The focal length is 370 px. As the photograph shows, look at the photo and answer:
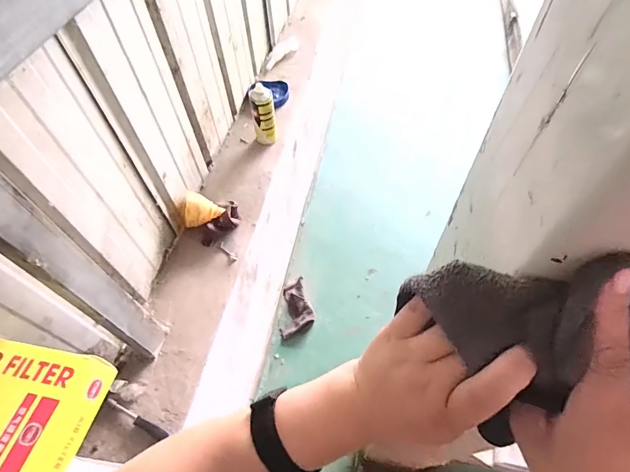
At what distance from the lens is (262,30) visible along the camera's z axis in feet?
4.16

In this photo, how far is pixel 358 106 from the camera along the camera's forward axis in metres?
2.39

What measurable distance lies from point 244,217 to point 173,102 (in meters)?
0.31

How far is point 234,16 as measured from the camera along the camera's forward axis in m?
1.03

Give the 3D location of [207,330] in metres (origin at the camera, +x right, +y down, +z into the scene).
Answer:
(-0.235, 0.207, 0.810)

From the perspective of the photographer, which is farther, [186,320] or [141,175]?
[186,320]

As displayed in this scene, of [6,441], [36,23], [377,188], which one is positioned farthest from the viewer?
[377,188]

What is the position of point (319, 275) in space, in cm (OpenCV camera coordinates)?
(2.1, 17.0, 158.7)

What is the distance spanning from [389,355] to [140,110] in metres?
0.69

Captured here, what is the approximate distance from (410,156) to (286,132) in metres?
1.50

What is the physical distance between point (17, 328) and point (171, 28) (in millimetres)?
623

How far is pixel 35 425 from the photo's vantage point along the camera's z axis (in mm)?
404

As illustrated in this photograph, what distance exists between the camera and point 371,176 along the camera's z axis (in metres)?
2.50

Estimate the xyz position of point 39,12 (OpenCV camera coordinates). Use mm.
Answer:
(-324, -263, 437)

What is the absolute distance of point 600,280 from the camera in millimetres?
168

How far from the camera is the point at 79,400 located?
1.409 feet

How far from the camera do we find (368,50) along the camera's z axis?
2.37 meters

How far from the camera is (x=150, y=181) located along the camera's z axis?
2.593 feet

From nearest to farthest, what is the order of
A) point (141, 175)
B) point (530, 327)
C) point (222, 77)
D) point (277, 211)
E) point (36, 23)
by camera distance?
point (530, 327) → point (36, 23) → point (141, 175) → point (222, 77) → point (277, 211)

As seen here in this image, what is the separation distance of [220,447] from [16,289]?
1.362 feet

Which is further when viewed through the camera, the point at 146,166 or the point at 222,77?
the point at 222,77

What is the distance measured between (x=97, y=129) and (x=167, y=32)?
277 mm

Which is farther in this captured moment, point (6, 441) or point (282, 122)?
point (282, 122)
